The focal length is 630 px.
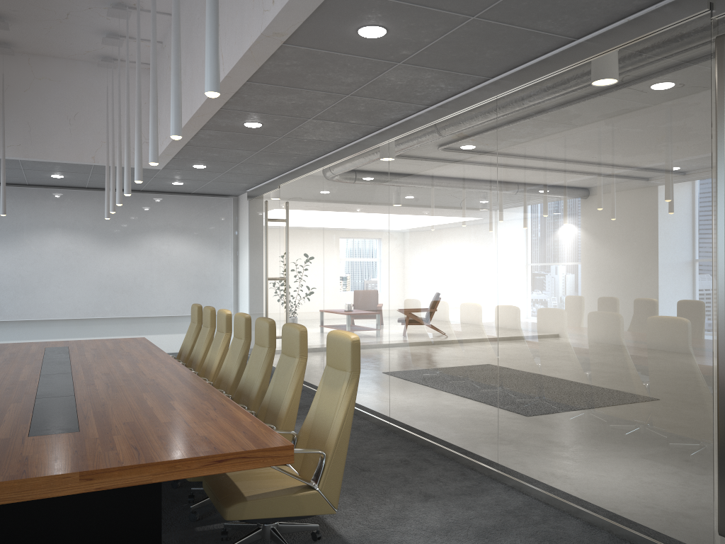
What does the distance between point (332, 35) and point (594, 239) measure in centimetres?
237

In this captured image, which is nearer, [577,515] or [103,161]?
[577,515]

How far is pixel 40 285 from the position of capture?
11.8 meters

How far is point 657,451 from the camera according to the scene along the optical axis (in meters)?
4.02

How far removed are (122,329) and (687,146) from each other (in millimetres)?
11237

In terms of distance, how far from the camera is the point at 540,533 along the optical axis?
172 inches

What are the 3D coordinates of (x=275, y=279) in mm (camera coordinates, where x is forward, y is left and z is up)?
(11049, 1539, -131)

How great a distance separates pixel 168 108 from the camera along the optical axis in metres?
8.15

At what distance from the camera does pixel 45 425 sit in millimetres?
3782

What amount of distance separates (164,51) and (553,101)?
5690mm

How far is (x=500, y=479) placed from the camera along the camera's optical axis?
5417mm

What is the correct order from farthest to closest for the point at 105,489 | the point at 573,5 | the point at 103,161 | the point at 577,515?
the point at 103,161 > the point at 577,515 > the point at 573,5 > the point at 105,489

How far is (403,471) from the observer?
5737mm

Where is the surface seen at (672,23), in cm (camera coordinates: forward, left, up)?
(389, -192, 154)

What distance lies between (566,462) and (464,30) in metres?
3.25

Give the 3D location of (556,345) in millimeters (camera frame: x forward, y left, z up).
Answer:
(4825, -1493, -563)

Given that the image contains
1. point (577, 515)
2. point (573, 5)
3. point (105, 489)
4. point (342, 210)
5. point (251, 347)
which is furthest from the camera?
point (251, 347)

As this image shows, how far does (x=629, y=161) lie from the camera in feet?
13.8

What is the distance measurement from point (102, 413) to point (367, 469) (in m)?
2.58

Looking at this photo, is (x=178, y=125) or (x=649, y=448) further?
(x=649, y=448)

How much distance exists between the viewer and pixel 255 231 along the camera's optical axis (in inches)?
482

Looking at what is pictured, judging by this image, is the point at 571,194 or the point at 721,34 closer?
the point at 721,34

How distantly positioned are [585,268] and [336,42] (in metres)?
2.46
